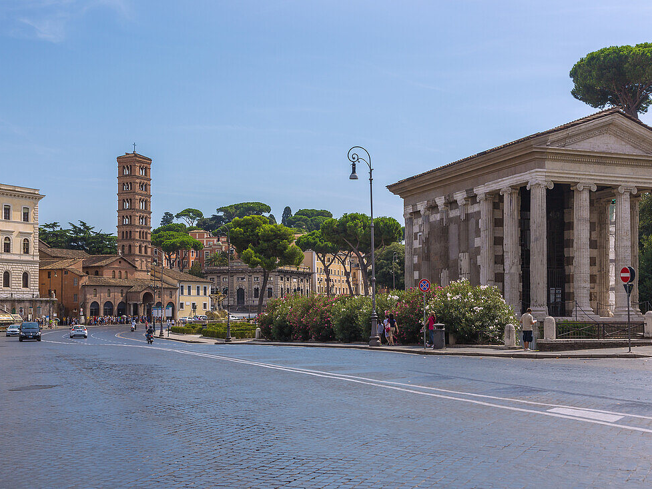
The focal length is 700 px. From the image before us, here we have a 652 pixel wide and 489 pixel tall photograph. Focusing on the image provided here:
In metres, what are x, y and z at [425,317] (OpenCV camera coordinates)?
(4.34, 3.18, 30.54)

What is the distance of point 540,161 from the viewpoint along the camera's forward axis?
35715 mm

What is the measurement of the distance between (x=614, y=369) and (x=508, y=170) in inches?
755

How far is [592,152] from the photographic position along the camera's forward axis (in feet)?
119

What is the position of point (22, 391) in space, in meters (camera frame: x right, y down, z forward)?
(-7.25, 3.51, 16.61)

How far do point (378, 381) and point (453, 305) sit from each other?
49.7 ft

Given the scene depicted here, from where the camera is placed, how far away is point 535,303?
116 ft

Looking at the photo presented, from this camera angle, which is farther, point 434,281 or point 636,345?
point 434,281

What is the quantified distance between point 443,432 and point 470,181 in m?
32.4

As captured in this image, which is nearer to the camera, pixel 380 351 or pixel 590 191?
pixel 380 351

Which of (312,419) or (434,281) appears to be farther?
(434,281)

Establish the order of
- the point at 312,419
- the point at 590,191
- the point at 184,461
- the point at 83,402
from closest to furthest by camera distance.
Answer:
the point at 184,461 < the point at 312,419 < the point at 83,402 < the point at 590,191

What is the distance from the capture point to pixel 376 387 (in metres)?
16.0

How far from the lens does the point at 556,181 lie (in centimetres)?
3613

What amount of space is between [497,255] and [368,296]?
779 centimetres

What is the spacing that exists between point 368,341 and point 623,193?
51.3ft

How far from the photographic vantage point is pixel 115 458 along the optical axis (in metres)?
8.70

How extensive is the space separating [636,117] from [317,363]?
44.9m

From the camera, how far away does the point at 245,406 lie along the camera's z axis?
13.2 metres

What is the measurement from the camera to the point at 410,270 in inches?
1886

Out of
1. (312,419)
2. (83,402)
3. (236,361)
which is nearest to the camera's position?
(312,419)

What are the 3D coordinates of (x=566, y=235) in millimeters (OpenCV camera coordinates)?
(14095, -548, 41085)

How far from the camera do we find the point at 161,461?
336 inches
